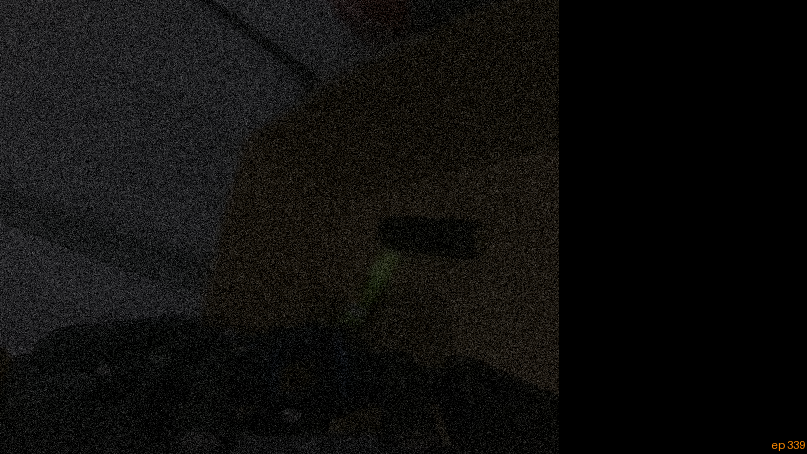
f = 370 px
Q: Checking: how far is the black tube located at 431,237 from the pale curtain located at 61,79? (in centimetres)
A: 103.0 centimetres
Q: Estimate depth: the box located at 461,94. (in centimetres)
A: 16.9 centimetres
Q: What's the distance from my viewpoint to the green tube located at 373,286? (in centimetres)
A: 25.8 centimetres
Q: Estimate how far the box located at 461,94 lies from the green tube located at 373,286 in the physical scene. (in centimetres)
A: 14.6 centimetres
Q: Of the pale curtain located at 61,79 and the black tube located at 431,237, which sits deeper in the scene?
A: the pale curtain
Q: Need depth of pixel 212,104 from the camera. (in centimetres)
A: 113.5 centimetres
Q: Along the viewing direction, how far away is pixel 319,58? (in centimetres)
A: 125.5 centimetres
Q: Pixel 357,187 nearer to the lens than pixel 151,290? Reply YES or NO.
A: YES
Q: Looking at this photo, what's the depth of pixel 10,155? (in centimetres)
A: 72.0 centimetres
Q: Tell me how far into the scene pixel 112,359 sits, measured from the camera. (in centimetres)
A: 16.0 centimetres
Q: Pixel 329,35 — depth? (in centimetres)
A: 111.7 centimetres
